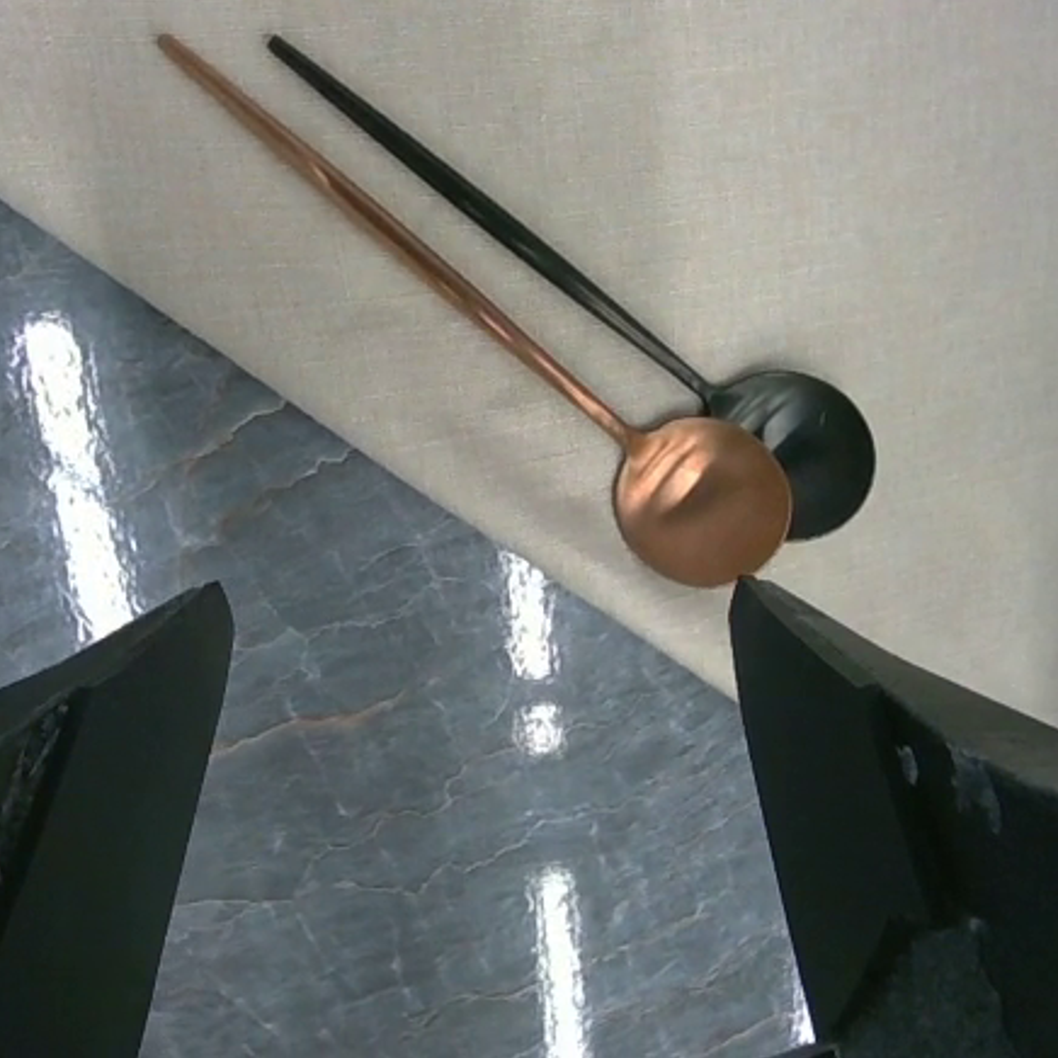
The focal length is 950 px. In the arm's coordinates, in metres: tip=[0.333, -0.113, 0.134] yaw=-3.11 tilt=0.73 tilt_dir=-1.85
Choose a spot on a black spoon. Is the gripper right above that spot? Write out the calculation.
Black spoon: pixel (811, 428)
Spot straight below the gripper: (366, 468)
Gap right in the picture: about 0.128 m
Gap up in the picture: about 0.009 m
Picture right, in the arm's axes = (cos(yaw), sin(yaw)) = (cos(-3.11), sin(-3.11)) = (-1.000, -0.032)
Picture up, in the arm's axes = (-sin(yaw), cos(yaw)) = (0.032, -1.000)
Move = gap right * picture right + gap up * picture up = 0.128 * (-1.000, -0.032) + 0.009 * (0.032, -1.000) = (-0.128, -0.013) m
Goal = tip + move = (0.333, -0.113) + (-0.128, -0.013) = (0.205, -0.126) m
Distance to move = sqrt((-0.128)^2 + (-0.013)^2) = 0.129 m
Lined up (within 0.02 m)? 0.129 >= 0.02, so no
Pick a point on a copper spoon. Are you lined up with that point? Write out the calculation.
Copper spoon: pixel (704, 501)
Spot straight below the gripper: (366, 468)
Gap right in the picture: about 0.095 m
Gap up in the picture: about -0.011 m
Picture right, in the arm's axes = (cos(yaw), sin(yaw)) = (cos(-3.11), sin(-3.11)) = (-1.000, -0.032)
Picture up, in the arm's axes = (-sin(yaw), cos(yaw)) = (0.032, -1.000)
Move = gap right * picture right + gap up * picture up = 0.095 * (-1.000, -0.032) + (-0.011) * (0.032, -1.000) = (-0.095, 0.008) m
Goal = tip + move = (0.333, -0.113) + (-0.095, 0.008) = (0.238, -0.105) m
Distance to move = sqrt((-0.095)^2 + 0.008^2) = 0.095 m
Lined up (within 0.02 m)? 0.095 >= 0.02, so no
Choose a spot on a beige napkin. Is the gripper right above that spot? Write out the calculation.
Beige napkin: pixel (828, 129)
Spot straight below the gripper: (366, 468)
Gap right in the picture: about 0.138 m
Gap up in the picture: about 0.096 m
Picture right, in the arm's axes = (cos(yaw), sin(yaw)) = (cos(-3.11), sin(-3.11)) = (-1.000, -0.032)
Picture up, in the arm's axes = (-sin(yaw), cos(yaw)) = (0.032, -1.000)
Move = gap right * picture right + gap up * picture up = 0.138 * (-1.000, -0.032) + 0.096 * (0.032, -1.000) = (-0.135, -0.100) m
Goal = tip + move = (0.333, -0.113) + (-0.135, -0.100) = (0.198, -0.213) m
Distance to move = sqrt((-0.135)^2 + (-0.100)^2) = 0.168 m
Lined up (within 0.02 m)? 0.168 >= 0.02, so no
